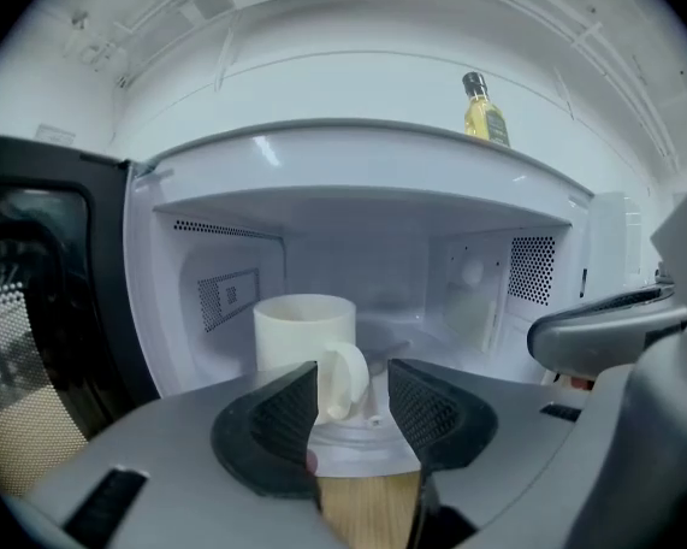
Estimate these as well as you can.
Operator: Are the camera and the open white microwave seen at column 361, row 184 separated by more than 1.3 inches? Reply YES or NO.
Robot: YES
Operator: I need to know: is the surface at column 451, row 320 over 5 inches from the camera? Reply YES or NO.
Robot: YES
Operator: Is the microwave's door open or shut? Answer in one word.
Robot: Open
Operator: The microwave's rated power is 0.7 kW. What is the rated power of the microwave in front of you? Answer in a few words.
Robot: 0.7 kW
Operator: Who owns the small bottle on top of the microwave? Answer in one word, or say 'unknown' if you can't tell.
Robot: Unknown
Operator: What distance is the white cup seen at column 302, row 338 from the camera at? (Unit: inches)
Robot: 4.2
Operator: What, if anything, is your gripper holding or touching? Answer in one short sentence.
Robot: The handle of a white mug is between my gripper's fingers, but I can't tell if they are touching it.
